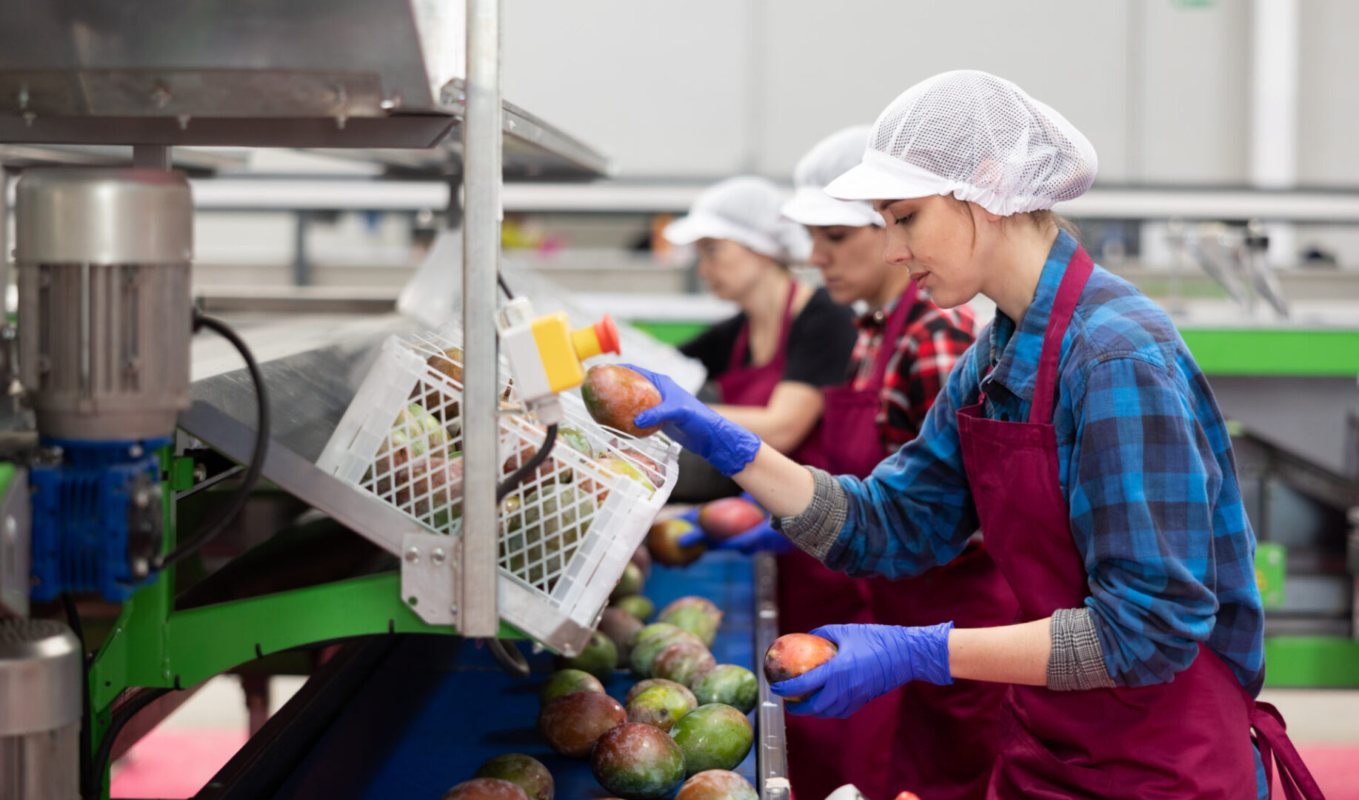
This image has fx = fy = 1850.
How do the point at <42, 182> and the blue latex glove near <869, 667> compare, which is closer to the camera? the point at <42, 182>
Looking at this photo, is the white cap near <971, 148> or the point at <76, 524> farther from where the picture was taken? the white cap near <971, 148>
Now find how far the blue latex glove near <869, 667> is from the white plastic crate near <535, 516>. 0.47 m
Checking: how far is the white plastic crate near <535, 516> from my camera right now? 2.20 m
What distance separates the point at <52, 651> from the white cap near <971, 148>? 1.23 m
